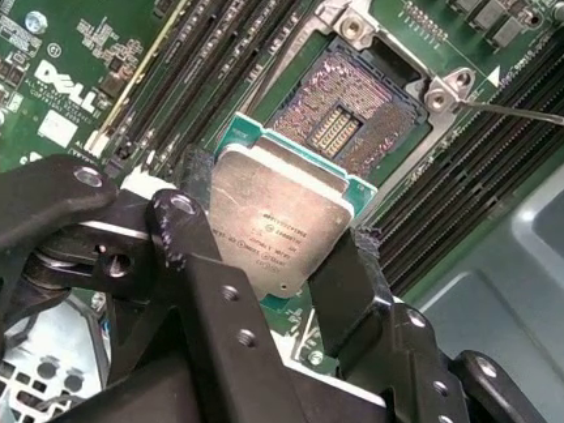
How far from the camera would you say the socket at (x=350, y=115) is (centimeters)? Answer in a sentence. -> Looking through the camera, the socket at (x=350, y=115) is about 22.0 cm away.
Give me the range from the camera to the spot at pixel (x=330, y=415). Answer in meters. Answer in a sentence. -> Seen from the camera, the spot at pixel (x=330, y=415) lies at a depth of 0.083 m.
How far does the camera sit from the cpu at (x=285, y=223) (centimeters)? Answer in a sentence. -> Looking through the camera, the cpu at (x=285, y=223) is about 14.6 cm away.
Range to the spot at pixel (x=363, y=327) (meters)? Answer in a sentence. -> The depth of the spot at pixel (x=363, y=327) is 0.122 m.
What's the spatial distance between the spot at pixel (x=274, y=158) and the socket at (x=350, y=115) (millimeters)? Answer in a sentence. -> The distance of the spot at pixel (x=274, y=158) from the socket at (x=350, y=115) is about 86 mm.
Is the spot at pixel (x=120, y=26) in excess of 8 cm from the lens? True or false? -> true
